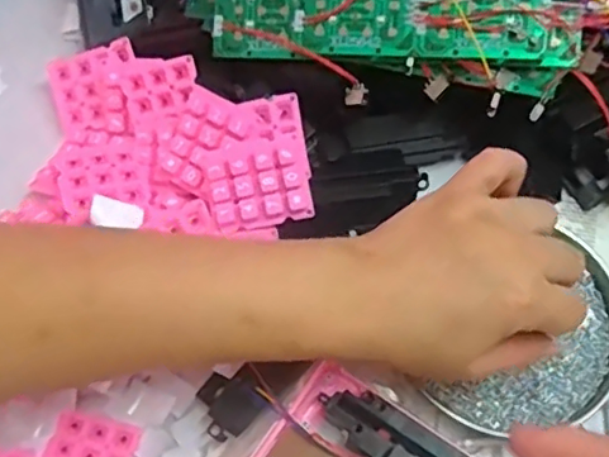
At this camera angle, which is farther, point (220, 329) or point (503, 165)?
point (503, 165)

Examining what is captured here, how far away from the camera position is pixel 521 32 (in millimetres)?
407

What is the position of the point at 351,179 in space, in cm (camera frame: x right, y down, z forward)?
(2.9, -3.0, 44.2)

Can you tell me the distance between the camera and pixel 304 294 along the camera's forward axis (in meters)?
0.310

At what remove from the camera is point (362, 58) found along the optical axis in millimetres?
435

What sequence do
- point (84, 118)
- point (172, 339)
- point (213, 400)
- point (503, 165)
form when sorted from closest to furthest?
point (172, 339), point (503, 165), point (213, 400), point (84, 118)

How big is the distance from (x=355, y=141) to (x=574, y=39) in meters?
0.138

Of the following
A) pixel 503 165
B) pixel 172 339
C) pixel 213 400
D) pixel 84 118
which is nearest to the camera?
pixel 172 339

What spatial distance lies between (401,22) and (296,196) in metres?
0.119

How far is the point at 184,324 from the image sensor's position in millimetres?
302

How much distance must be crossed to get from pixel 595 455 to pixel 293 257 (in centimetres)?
15.4

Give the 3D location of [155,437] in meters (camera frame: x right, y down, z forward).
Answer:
(-0.086, 0.121, 0.405)

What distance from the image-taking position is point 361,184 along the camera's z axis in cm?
44.1

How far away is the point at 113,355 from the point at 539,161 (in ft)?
0.980

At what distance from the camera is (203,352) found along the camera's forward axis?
30.7 cm

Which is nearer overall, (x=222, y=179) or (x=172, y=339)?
(x=172, y=339)

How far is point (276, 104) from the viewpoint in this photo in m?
0.430

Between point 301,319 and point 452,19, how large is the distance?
20.9 centimetres

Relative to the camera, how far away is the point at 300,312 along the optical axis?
30.8 cm

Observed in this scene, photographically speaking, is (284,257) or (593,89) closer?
(284,257)

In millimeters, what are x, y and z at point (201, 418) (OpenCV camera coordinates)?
(-60, 112, 412)

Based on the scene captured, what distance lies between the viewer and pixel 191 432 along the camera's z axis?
0.407m

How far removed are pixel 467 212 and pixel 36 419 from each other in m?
0.272
